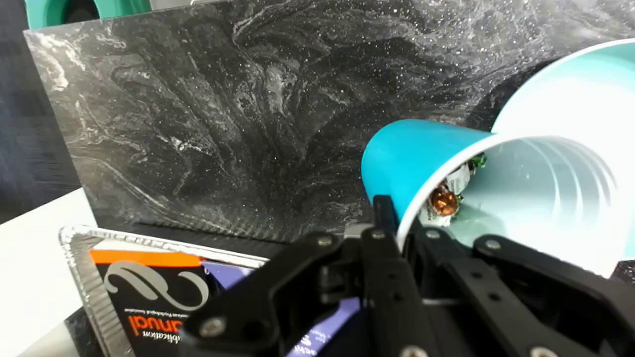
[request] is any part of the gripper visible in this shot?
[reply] Yes, at the bottom.
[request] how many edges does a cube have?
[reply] A cube has 12 edges.
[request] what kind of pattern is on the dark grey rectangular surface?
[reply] It has a marble-like pattern with pale swirls and specks.
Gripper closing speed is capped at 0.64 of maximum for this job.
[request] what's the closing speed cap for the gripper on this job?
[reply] 0.64 of maximum
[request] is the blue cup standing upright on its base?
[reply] No, it's tipped over on its side.
[request] I want the one farther from the camera, point [63, 201] or the spot located at [570, 89].
[reply] point [63, 201]
